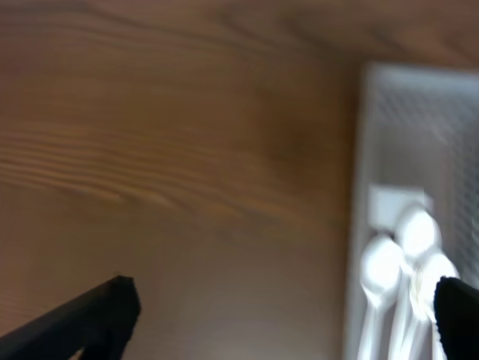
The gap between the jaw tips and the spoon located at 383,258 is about 10.6 in.
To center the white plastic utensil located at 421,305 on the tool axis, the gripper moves 5.5 in right and 7.2 in down.
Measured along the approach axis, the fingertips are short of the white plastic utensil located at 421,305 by 6.5 in.
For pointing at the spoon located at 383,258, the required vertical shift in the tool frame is down.
